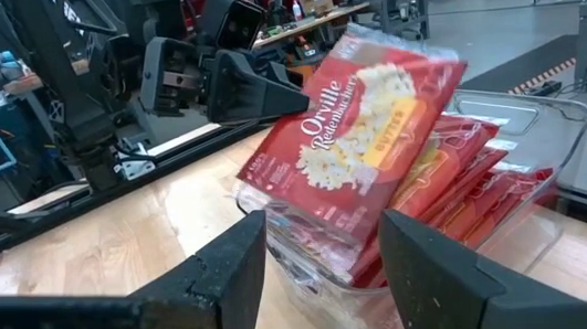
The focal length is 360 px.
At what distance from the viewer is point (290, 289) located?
30.9 centimetres

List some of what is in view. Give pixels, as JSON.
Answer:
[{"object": "top popcorn bag", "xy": [357, 142]}]

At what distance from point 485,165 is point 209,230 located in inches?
12.67

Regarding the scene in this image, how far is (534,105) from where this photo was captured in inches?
11.72

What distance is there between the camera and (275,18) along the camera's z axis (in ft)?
11.053

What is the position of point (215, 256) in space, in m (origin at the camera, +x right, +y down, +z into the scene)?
(-0.016, 0.019, 0.073)

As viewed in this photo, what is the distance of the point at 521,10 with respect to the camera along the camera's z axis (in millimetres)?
4128

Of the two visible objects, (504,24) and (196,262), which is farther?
(504,24)

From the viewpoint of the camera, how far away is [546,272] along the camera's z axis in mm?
278

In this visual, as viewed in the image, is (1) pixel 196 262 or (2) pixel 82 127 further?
(2) pixel 82 127

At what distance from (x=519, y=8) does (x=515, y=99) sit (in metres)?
4.972

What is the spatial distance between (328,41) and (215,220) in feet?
10.718

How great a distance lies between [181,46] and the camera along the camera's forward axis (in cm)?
26.8

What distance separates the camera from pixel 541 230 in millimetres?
314

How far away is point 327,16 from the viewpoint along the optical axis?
10.919ft

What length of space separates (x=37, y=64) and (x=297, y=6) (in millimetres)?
3299

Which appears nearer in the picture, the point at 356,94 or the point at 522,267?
the point at 356,94

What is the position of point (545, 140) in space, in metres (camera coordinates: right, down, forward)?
(0.203, -0.019, 0.289)
